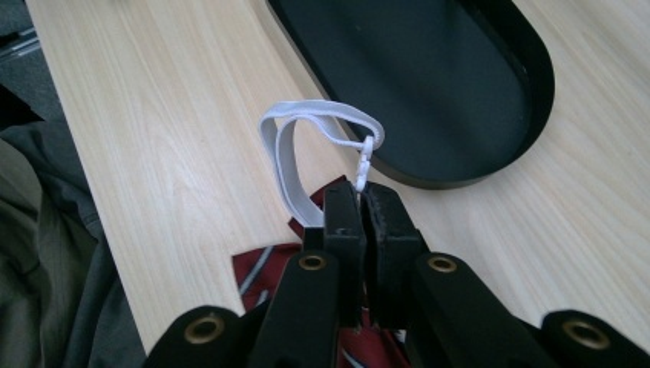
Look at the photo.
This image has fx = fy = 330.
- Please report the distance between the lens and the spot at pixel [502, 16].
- 26.2 cm
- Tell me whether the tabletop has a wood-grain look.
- Yes, the tabletop has a light wood-grain look.
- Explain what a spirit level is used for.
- A spirit level is used to check whether a surface is perfectly horizontal or vertical.
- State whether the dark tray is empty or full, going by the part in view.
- Empty
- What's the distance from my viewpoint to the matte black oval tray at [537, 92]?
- 25.5 cm
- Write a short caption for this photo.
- Gripper holding a striped bow tie's strap
